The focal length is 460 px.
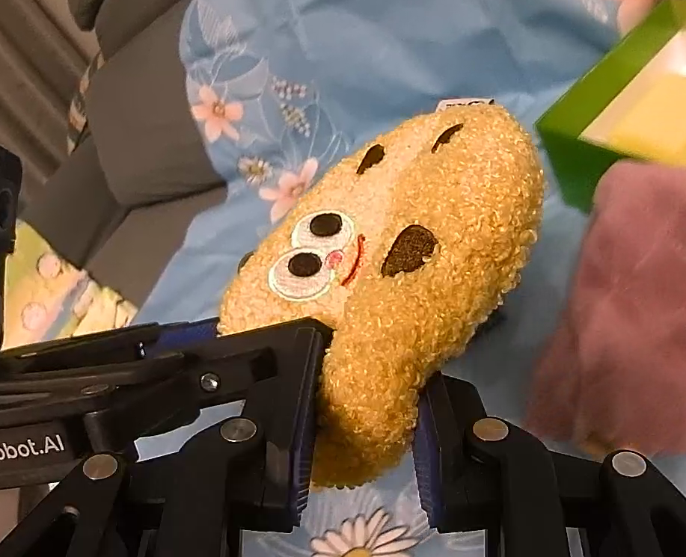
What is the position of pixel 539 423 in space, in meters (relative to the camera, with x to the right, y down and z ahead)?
(0.095, 0.074, 0.206)

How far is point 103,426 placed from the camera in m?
0.082

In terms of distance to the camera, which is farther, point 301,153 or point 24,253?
point 24,253

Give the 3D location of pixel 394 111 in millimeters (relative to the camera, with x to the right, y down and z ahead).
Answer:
(61, -197, 520)

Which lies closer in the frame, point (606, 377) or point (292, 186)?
point (606, 377)

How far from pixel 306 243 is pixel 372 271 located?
0.049 m

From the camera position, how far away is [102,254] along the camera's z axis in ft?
3.231

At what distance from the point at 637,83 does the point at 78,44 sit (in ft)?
6.104

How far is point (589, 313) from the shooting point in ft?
0.624

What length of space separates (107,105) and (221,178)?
1.448 ft

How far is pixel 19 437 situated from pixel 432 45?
0.472 meters

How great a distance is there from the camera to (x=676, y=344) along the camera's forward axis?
16.4cm

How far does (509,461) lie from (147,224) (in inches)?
37.80

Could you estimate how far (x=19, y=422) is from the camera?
0.072 metres

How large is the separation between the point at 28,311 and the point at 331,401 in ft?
3.775

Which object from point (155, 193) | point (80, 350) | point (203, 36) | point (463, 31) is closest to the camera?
point (80, 350)

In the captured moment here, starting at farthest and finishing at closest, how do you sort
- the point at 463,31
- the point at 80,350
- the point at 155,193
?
1. the point at 155,193
2. the point at 463,31
3. the point at 80,350

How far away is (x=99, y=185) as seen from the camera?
1.115 m

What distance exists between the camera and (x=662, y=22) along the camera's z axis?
26.4cm

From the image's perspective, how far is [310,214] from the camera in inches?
6.56

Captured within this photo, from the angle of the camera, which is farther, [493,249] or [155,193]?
[155,193]

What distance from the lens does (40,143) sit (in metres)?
1.360

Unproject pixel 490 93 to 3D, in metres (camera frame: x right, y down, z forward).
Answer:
(0.155, -0.191, 0.438)
